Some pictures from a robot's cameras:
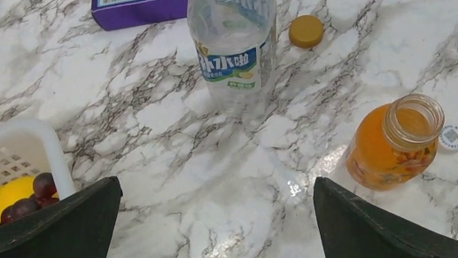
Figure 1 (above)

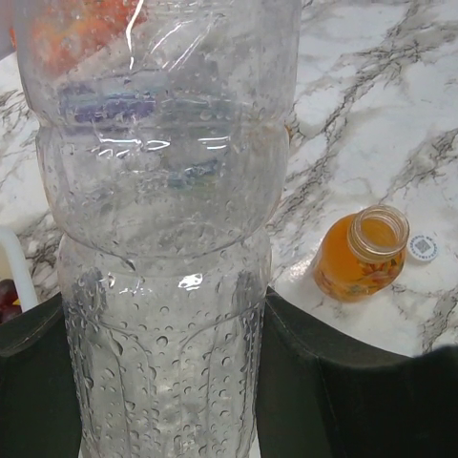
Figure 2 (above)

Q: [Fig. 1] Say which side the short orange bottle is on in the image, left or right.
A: Right.
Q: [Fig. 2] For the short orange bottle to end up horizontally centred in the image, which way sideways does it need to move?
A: Left.
